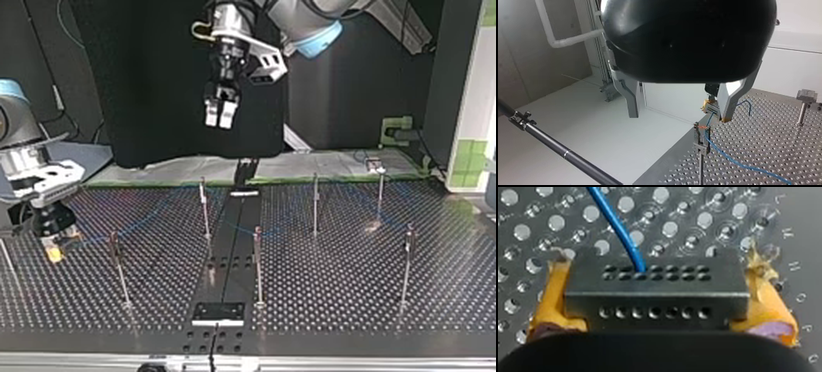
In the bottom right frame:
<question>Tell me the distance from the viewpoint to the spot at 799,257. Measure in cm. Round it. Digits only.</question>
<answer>28</answer>
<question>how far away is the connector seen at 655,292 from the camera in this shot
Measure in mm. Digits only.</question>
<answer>131</answer>
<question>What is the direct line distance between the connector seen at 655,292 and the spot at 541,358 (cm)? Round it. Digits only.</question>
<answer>5</answer>
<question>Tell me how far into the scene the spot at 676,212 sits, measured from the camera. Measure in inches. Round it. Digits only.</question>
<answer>11</answer>
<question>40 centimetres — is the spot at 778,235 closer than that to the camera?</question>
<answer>yes</answer>
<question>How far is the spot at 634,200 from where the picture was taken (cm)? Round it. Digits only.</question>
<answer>27</answer>
